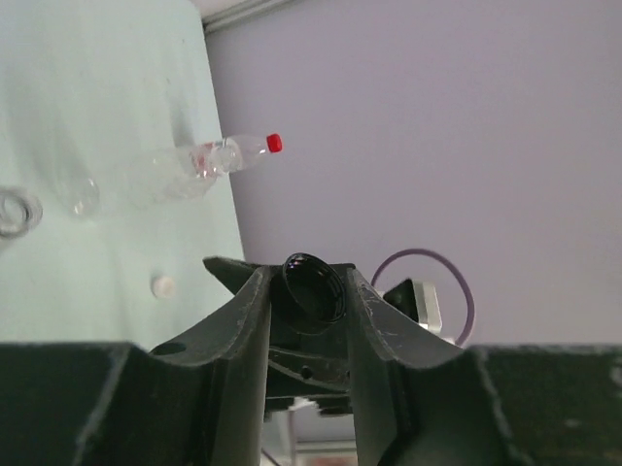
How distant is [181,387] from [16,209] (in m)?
0.432

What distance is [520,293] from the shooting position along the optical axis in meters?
0.747

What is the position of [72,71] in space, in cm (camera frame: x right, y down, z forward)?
(-30.8, -20.9, 47.8)

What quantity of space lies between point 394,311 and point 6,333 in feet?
1.298

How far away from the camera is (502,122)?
750 millimetres

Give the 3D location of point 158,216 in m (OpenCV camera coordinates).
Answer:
(-0.238, -0.029, 0.580)

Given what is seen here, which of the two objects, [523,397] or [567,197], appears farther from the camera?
[567,197]

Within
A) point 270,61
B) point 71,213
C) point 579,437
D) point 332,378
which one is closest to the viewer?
point 579,437

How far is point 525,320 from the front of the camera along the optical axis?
2.447 ft

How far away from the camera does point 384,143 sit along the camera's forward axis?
0.816 meters

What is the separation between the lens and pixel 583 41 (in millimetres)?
708

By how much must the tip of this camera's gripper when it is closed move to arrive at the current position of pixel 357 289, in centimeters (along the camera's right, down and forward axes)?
(1.6, 0.0, -2.4)

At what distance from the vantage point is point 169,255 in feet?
1.918

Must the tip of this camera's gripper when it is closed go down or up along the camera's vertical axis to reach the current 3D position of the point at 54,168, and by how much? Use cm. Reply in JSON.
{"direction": "up", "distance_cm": 9.4}

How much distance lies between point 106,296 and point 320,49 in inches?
27.07

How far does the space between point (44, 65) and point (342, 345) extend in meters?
0.466

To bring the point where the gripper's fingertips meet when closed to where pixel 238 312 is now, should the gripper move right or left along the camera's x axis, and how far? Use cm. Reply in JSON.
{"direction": "left", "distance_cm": 1.9}

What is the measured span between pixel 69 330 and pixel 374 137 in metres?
0.655

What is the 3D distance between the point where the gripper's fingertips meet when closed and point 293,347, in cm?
16.6

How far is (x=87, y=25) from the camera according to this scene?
1.696 ft

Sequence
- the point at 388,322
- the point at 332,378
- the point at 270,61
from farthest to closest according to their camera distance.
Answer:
the point at 270,61 → the point at 332,378 → the point at 388,322

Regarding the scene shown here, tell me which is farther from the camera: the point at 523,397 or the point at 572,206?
the point at 572,206

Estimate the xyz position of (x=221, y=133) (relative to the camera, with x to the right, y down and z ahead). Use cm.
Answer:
(-20.5, -22.5, 83.3)

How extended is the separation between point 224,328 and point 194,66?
81.5 centimetres

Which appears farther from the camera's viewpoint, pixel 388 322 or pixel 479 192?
pixel 479 192

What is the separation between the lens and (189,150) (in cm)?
39.4

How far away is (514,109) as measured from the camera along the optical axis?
74.3cm
